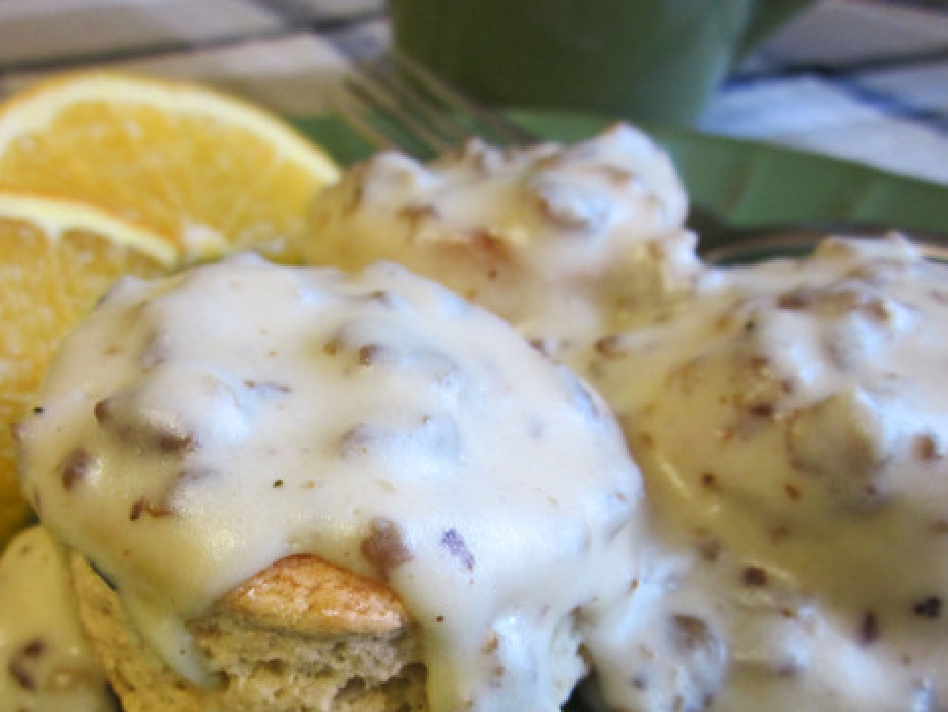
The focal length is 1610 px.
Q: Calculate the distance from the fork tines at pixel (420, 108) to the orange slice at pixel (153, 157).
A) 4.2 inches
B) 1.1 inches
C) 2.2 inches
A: C
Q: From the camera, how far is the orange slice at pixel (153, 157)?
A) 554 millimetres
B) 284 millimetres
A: B
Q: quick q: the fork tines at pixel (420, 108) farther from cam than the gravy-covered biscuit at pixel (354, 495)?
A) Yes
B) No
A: A
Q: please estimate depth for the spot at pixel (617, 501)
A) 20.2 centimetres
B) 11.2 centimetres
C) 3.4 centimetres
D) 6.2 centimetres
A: A
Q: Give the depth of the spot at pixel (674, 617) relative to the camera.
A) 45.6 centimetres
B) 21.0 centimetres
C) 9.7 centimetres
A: B
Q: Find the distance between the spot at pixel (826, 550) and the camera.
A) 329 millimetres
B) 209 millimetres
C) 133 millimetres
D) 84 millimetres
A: B
